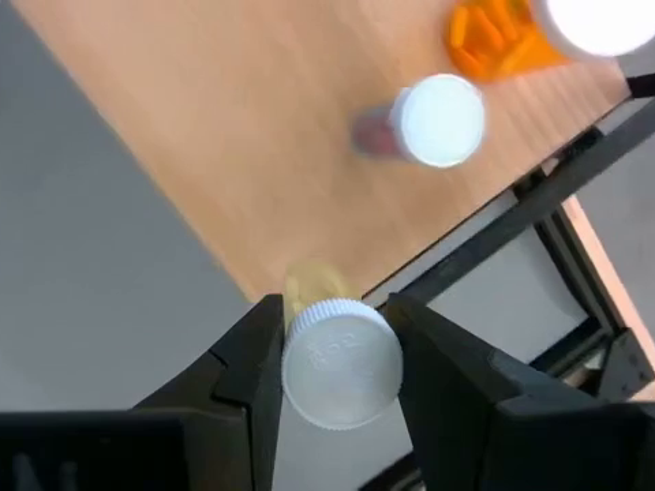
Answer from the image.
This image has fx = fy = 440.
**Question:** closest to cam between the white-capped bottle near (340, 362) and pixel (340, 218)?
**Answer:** The white-capped bottle near (340, 362)

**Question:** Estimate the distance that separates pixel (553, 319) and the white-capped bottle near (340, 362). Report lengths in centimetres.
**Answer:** Approx. 35.9 centimetres

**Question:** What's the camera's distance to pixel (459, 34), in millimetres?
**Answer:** Approx. 181 millimetres

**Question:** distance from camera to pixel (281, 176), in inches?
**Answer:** Approx. 7.2 inches

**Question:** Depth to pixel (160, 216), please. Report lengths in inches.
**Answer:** Approx. 12.4 inches

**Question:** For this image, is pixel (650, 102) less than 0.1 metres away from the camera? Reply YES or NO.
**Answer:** NO

